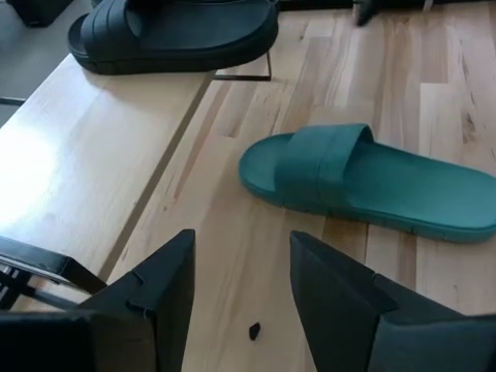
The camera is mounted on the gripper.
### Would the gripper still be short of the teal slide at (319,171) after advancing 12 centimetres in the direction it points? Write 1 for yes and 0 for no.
1

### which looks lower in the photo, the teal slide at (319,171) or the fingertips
The fingertips

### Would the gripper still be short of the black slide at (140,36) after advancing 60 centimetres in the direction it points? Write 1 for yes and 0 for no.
0

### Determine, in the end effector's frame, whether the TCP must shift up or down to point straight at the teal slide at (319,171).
Down

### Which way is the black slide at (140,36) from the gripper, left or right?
Left

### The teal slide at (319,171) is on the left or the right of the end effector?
Right

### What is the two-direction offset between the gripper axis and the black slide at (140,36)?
Left by 8.4 centimetres and up by 8.3 centimetres

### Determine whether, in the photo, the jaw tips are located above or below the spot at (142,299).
Above

